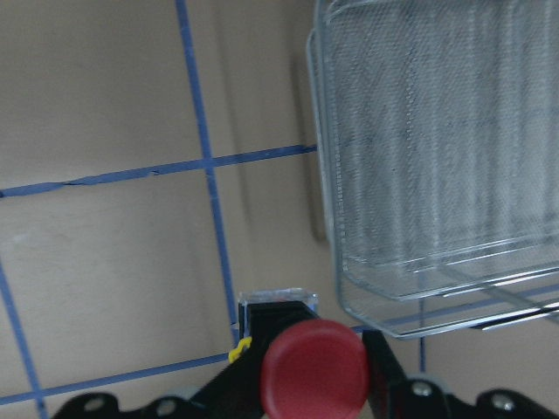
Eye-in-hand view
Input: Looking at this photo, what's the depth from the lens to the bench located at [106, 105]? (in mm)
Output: Estimated at 409mm.
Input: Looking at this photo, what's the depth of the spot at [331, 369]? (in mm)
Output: Estimated at 135mm.
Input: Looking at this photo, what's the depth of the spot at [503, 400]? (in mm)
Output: Estimated at 102mm.
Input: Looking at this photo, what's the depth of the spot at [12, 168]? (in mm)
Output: Estimated at 411mm.
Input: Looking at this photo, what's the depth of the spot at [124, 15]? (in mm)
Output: Estimated at 391mm.
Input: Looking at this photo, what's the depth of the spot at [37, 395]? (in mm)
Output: Estimated at 478mm.
